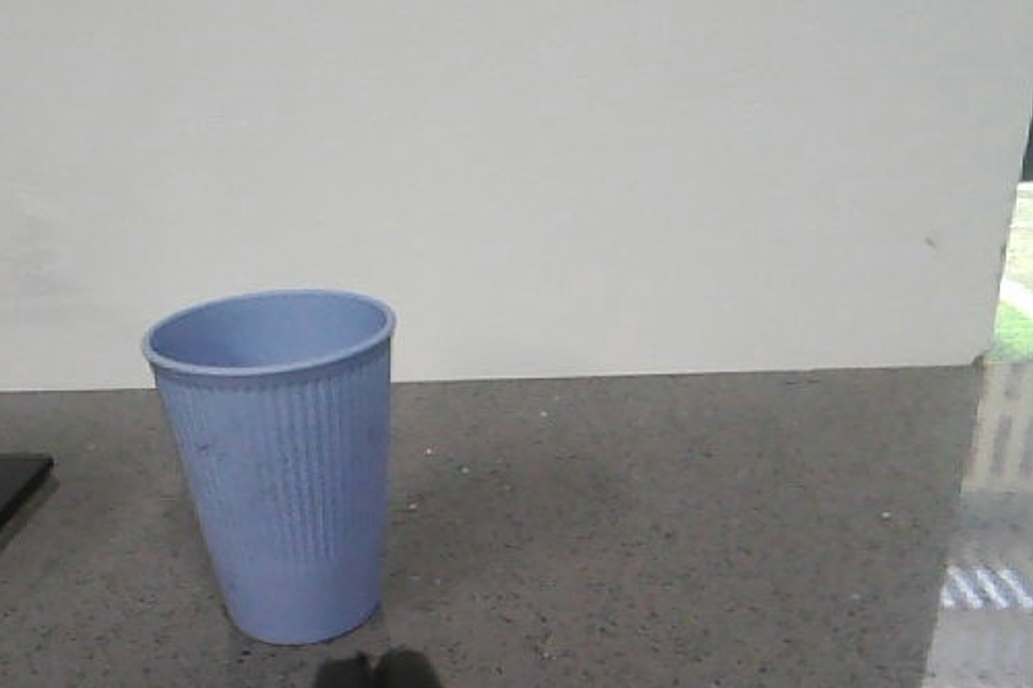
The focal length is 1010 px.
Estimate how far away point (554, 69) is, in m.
0.504
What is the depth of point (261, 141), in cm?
52.9
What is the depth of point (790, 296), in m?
0.529
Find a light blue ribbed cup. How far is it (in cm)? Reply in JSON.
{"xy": [275, 379], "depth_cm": 29.2}
